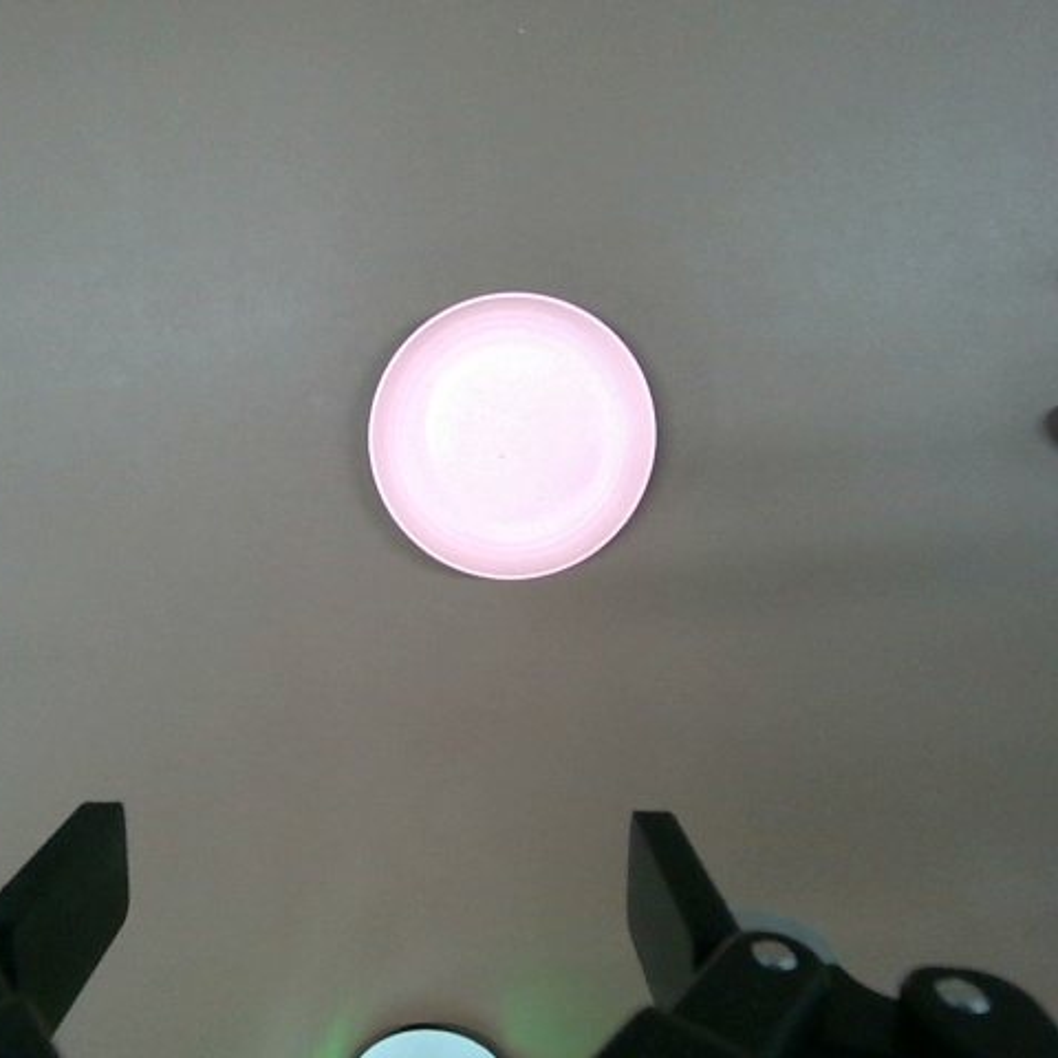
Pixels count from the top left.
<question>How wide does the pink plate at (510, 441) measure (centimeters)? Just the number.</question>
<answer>19.7</answer>
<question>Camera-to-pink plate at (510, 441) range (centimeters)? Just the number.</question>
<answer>60.6</answer>
